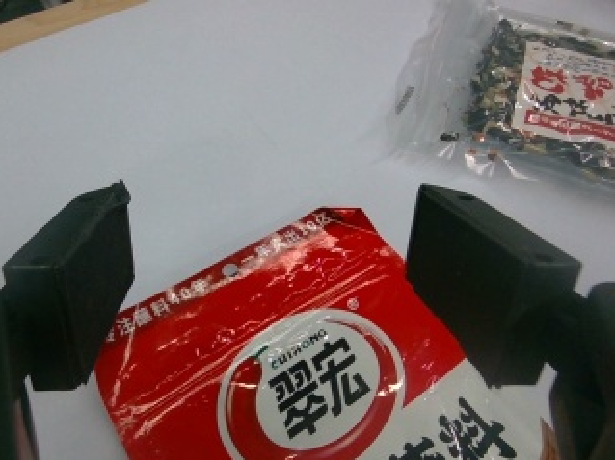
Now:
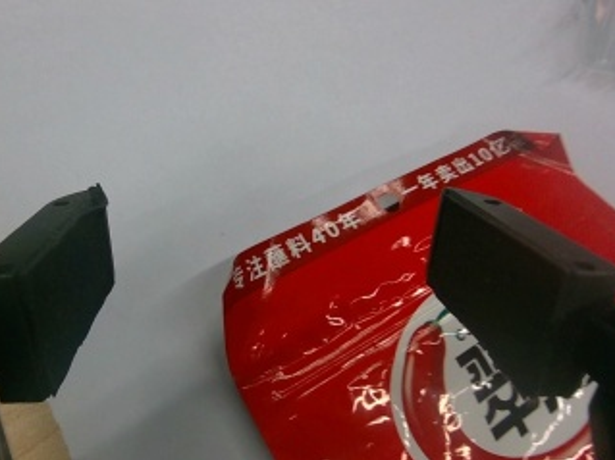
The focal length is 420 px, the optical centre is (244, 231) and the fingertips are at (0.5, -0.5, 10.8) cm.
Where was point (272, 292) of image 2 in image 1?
[135, 343]
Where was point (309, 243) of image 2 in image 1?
[168, 304]
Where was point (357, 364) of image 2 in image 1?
[195, 395]
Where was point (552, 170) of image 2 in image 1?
[359, 234]
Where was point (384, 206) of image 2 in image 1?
[227, 273]
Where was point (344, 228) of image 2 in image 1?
[194, 291]
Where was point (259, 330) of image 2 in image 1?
[123, 374]
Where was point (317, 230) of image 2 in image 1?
[174, 294]
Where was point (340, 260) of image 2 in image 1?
[188, 317]
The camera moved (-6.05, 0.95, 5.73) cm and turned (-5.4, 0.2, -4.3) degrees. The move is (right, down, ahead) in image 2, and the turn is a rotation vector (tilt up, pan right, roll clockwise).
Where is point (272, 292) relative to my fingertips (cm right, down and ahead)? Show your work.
Match in image 1: (135, 343)
Lens distortion: small
Corrected for the turn = (135, 343) rotated by (5.4, -0.2, 4.3) degrees = (129, 293)
Parallax in x = 129 - 272 = -143 px
Pixels from centre = 129 - 244 = -115 px
Depth = (focal length · move right - pixels from centre · move ahead) / parallax = (420 · (-6.05) - (-115) · 5.73) / (-143) = (-2541 - (-658.95)) / (-143) = -1882.05 / (-143) = 13.2 cm
Right of the camera = (x - centre x) · depth / focal length = (272 - 244) · 13.2 / 420 = 0.9 cm
Down from the camera = (y - centre y) · depth / focal length = (292 - 231) · 13.2 / 420 = 1.9 cm
From the fingertips = (right, down, depth) - fingertips = (0.9, 1.9, 13.2) - (0.5, -0.5, 10.8) = (0.4, 2.4, 2.4) cm
Is that point where the fingertips would close? no
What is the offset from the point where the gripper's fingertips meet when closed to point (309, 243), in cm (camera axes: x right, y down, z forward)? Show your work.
Match in image 1: (168, 304)
Lens distortion: small
Corrected for the turn = (168, 304) rotated by (5.4, -0.2, 4.3) degrees = (164, 258)
Parallax in x = 164 - 309 = -145 px
Pixels from centre = 164 - 244 = -80 px
Depth = (focal length · move right - pixels from centre · move ahead) / parallax = (420 · (-6.05) - (-80) · 5.73) / (-145) = (-2541 - (-458.4)) / (-145) = -2082.6 / (-145) = 14.4 cm
Right of the camera = (x - centre x) · depth / focal length = (309 - 244) · 14.4 / 420 = 2.2 cm
Down from the camera = (y - centre y) · depth / focal length = (243 - 231) · 14.4 / 420 = 0.4 cm
From the fingertips = (right, down, depth) - fingertips = (2.2, 0.4, 14.4) - (0.5, -0.5, 10.8) = (1.7, 0.9, 3.6) cm
Is that point where the fingertips would close? no
